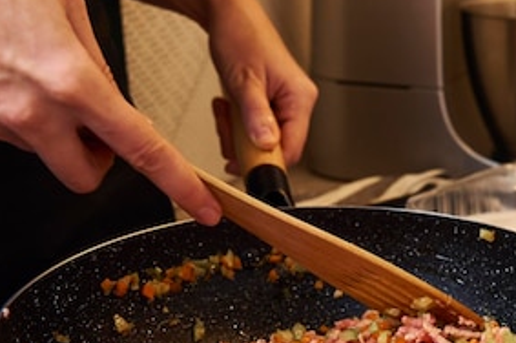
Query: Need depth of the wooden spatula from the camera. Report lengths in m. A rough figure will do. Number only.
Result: 0.70
